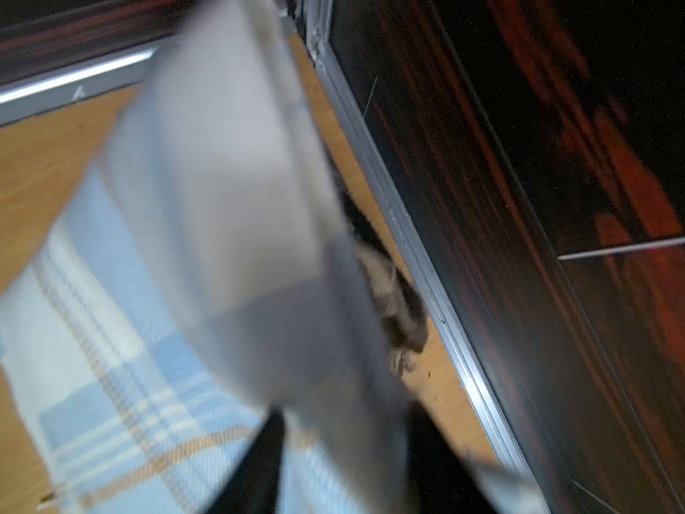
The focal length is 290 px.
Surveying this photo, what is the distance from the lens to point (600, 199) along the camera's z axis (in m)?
0.16

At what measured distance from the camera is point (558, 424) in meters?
0.28

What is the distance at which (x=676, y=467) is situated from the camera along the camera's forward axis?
188 millimetres

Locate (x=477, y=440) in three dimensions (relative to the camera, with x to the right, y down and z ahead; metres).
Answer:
(0.149, 0.189, 0.323)

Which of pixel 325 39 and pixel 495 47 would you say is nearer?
pixel 495 47

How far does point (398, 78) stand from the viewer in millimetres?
288

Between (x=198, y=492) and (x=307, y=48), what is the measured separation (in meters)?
0.44

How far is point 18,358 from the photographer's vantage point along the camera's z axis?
0.14 meters

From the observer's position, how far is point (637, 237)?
0.15m

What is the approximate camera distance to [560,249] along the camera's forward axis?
20.0cm

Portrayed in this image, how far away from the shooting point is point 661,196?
0.14 m

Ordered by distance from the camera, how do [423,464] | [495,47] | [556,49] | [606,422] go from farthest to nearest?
[606,422] → [495,47] → [556,49] → [423,464]

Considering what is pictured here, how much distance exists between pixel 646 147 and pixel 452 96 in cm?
13.2

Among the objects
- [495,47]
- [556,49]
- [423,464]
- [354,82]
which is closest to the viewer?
[423,464]

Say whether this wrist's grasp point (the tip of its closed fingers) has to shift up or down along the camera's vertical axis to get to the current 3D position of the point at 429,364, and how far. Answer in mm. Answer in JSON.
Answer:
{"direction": "down", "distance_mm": 62}

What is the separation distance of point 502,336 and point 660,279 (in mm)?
164

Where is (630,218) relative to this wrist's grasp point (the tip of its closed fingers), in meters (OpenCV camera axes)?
(0.153, -0.069, 0.059)

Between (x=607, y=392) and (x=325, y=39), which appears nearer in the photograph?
(x=607, y=392)

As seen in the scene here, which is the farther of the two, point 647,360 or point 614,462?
point 614,462

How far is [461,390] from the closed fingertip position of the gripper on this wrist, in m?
0.28

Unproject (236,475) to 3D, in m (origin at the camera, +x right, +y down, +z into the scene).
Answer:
(-0.025, 0.048, 0.068)

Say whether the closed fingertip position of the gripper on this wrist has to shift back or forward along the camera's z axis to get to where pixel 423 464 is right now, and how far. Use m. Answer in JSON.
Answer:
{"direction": "back", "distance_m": 0.022}

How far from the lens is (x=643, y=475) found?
0.700 feet

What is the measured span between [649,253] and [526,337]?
0.445 feet

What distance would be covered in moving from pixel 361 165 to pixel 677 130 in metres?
0.29

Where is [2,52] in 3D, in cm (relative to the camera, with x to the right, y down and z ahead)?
(-32.9, -18.4, 26.9)

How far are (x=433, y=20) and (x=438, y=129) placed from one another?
0.248ft
